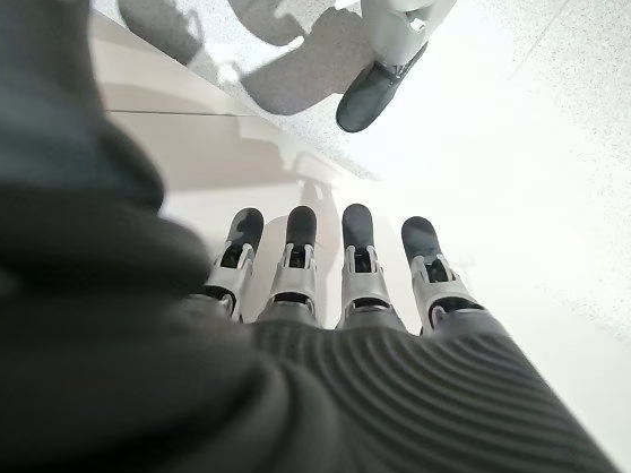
**Question:** Find the depth of the spot at (513, 224). No need to be exact. Use a full sentence.
**Answer:** Seen from the camera, the spot at (513, 224) lies at a depth of 59 cm.

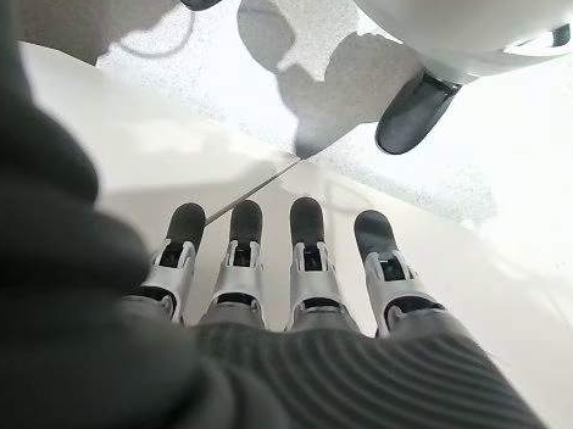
**Question:** Find the depth of the spot at (479, 85). No need to be exact. Use a full sentence.
**Answer:** Seen from the camera, the spot at (479, 85) lies at a depth of 52 cm.

